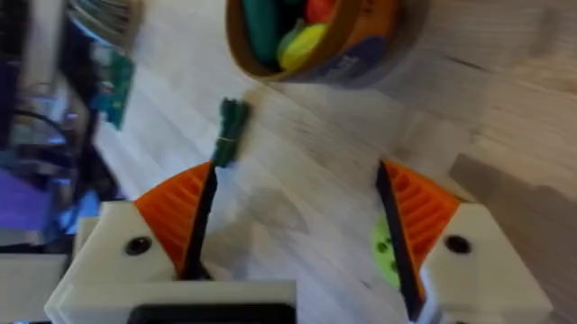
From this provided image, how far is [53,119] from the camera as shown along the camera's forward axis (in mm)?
1675

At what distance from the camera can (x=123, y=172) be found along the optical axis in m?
0.740

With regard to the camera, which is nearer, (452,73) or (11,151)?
(452,73)

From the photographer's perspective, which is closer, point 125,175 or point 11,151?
point 125,175

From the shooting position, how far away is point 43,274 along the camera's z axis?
302 mm

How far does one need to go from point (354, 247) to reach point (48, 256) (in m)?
0.289

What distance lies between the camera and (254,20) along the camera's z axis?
295 mm

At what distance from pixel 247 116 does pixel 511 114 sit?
0.297m

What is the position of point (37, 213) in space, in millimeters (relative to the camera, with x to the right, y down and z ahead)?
(-1295, 290, 1672)

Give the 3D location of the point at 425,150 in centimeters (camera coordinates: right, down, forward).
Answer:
(11.0, -0.5, 27.4)

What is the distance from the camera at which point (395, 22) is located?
0.278 meters

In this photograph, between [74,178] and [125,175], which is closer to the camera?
[125,175]

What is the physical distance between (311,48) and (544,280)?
22.6 centimetres

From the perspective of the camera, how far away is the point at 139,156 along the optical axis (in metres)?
0.681

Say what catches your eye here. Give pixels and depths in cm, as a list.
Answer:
- vegetable (231,132): 43.7 cm

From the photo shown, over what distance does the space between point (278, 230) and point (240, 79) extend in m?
0.209

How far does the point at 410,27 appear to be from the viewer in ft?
0.927

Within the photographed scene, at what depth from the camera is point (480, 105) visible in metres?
0.245
